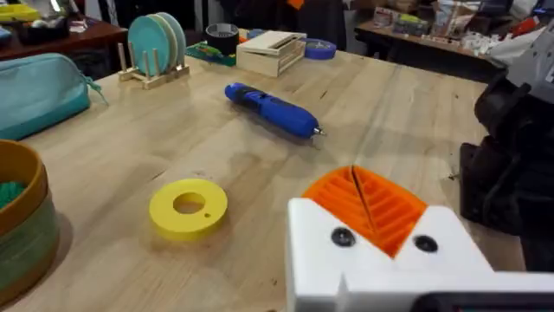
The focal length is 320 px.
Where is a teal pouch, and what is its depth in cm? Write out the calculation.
Pixel: (43, 81)
Edge pixels: (49, 54), (49, 125)
Size in the image = 125 - 54 = 71 px
True size ≈ 11.6 cm
Distance = focal length × true size / size in the image = 320 × 11.6 / 71 = 52.3 cm
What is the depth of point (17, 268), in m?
0.26
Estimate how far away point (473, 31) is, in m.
1.57
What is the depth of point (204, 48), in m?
0.82
